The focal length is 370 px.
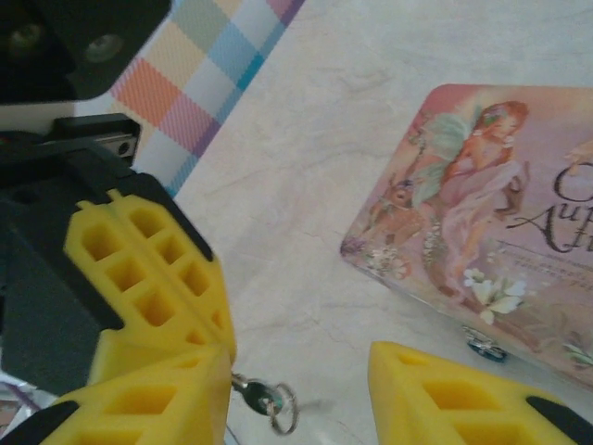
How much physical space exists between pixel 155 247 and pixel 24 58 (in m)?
0.057

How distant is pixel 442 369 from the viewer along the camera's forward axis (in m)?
0.074

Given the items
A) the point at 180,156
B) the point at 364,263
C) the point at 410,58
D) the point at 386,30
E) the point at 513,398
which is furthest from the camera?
the point at 180,156

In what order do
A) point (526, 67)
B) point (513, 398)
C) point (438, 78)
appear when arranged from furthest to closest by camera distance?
point (438, 78)
point (526, 67)
point (513, 398)

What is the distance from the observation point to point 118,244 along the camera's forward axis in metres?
0.104

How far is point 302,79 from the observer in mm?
610

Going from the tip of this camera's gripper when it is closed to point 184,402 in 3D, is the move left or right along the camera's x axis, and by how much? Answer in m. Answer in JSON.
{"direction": "left", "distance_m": 0.021}

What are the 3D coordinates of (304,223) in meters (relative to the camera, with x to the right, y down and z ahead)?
(0.015, 0.000, 0.462)

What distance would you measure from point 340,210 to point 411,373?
36.8 cm

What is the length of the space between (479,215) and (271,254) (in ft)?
0.909

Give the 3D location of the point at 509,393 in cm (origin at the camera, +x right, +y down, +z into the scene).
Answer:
(3.9, 3.0, 6.4)

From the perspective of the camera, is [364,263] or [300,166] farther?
[300,166]

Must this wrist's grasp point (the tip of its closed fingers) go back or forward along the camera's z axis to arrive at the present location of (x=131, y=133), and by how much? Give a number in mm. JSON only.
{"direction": "forward", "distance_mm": 58}

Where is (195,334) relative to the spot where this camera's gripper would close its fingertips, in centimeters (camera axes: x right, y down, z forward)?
(-3.0, -0.3, 1.3)

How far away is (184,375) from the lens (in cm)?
7.3

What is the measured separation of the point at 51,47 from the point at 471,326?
24.0 centimetres

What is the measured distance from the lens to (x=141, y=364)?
0.095 metres

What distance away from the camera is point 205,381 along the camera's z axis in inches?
2.86

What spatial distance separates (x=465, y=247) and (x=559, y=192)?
2.52 inches

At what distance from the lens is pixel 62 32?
0.080 meters

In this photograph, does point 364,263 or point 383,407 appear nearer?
point 383,407

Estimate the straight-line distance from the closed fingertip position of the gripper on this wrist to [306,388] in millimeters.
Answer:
301

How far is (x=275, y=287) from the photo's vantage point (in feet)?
1.462

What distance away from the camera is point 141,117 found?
2.245 feet

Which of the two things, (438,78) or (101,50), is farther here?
(438,78)

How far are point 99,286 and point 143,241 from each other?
0.021 meters

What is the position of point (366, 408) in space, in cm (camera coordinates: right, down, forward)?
(6.5, 16.1, 31.5)
